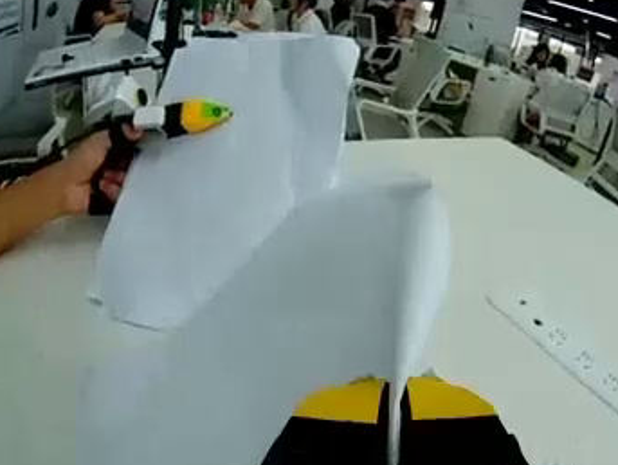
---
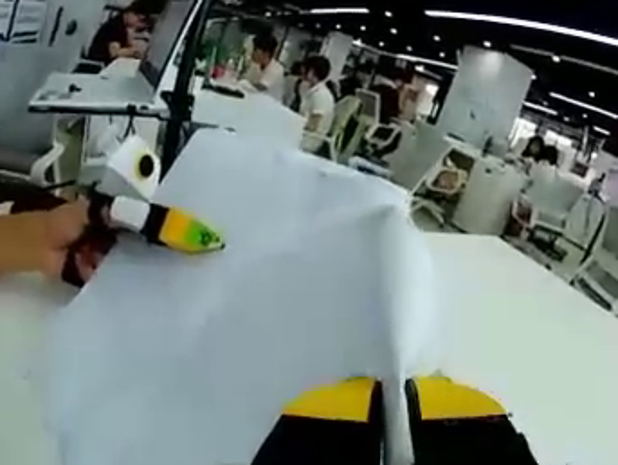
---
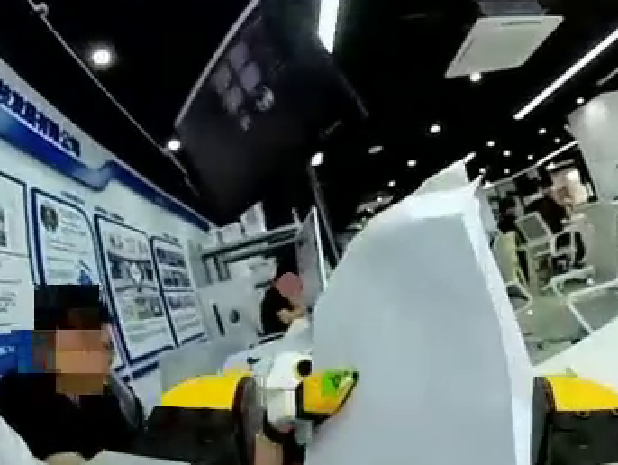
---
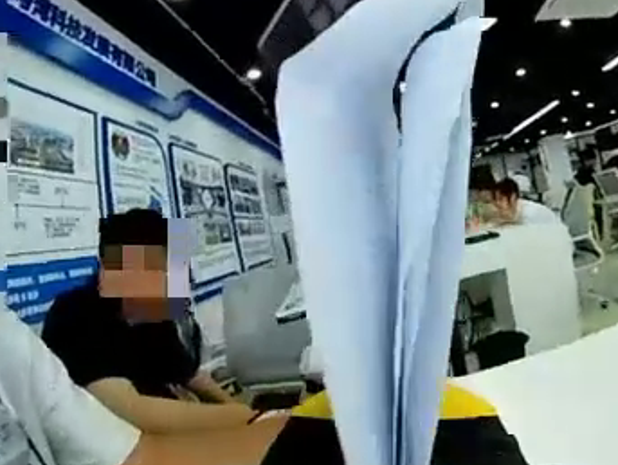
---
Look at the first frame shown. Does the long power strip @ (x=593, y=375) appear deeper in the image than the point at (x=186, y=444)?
yep
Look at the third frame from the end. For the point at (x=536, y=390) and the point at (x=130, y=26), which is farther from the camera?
the point at (x=130, y=26)
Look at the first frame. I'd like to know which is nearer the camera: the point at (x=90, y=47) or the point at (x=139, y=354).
the point at (x=139, y=354)
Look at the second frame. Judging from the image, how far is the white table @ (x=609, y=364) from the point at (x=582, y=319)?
roughly 16.8 centimetres
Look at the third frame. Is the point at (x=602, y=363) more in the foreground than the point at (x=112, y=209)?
yep
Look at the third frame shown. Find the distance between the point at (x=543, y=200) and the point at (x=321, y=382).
roughly 438.7 centimetres
